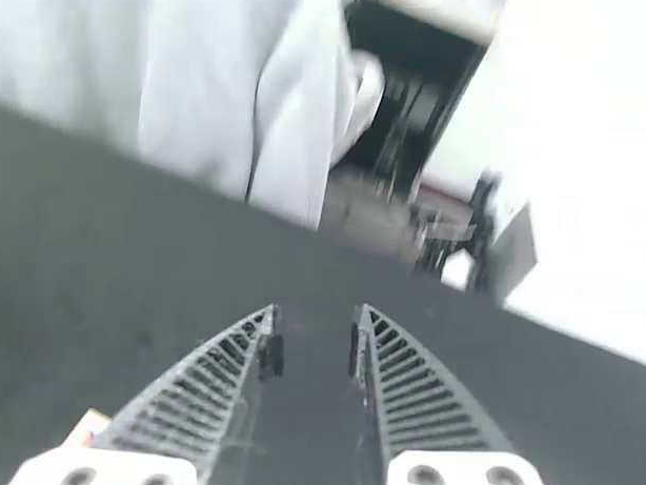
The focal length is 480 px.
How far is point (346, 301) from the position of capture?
52.2 centimetres

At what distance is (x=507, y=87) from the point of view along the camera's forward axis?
1656mm

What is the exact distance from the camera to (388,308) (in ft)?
1.73

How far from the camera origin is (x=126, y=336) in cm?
43.0

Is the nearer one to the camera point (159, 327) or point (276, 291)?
point (159, 327)

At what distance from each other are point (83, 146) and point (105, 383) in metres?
0.34

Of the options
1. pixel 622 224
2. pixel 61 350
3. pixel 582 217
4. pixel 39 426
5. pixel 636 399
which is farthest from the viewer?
pixel 582 217

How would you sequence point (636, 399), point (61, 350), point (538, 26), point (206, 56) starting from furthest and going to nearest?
point (538, 26)
point (206, 56)
point (636, 399)
point (61, 350)

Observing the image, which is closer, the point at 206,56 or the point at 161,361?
the point at 161,361

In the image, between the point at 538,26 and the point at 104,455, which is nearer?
the point at 104,455

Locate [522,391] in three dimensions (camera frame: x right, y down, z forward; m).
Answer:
(0.203, 0.152, 0.494)

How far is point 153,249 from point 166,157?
1.155ft

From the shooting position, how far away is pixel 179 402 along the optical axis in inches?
3.52

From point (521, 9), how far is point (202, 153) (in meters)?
1.25

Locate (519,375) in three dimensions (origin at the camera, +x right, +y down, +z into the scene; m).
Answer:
(0.206, 0.139, 0.509)

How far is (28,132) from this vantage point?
0.60 m

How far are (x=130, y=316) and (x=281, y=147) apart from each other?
46.2 cm

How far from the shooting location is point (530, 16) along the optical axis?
4.954 ft

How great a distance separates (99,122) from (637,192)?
1102 mm

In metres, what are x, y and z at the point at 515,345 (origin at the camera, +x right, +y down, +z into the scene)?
(0.213, 0.115, 0.537)

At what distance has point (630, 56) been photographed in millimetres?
1317

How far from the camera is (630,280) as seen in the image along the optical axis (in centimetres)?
90.6

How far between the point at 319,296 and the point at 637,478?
1.144 ft
